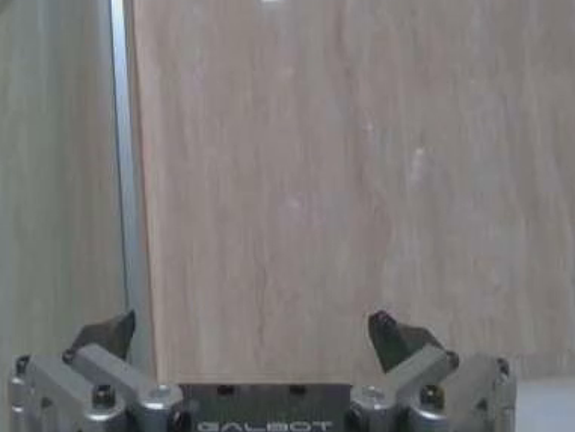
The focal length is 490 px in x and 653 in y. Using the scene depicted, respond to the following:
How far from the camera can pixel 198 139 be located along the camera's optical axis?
2.634 feet

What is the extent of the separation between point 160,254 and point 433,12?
1.730 ft

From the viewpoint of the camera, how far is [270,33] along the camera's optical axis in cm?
80.0

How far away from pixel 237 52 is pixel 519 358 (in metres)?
0.569

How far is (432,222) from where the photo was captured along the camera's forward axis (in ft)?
2.609

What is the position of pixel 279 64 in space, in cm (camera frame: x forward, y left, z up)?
(80.0, 1.7, 18.6)

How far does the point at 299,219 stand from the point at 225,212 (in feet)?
0.394

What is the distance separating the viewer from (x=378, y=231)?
79.7 centimetres

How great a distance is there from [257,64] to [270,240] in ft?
0.714

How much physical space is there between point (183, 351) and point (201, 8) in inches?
16.91

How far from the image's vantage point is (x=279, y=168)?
2.623 ft

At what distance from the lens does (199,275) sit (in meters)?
0.805

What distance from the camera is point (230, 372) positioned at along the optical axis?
817mm

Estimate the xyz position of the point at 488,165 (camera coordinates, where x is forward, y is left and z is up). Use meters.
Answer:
(0.792, -0.302, 0.059)

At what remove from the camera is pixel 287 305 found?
2.658 feet

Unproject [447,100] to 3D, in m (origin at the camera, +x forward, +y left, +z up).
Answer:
(0.793, -0.244, 0.136)

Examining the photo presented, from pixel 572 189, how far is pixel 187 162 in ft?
1.964

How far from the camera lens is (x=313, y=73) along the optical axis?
0.798 meters
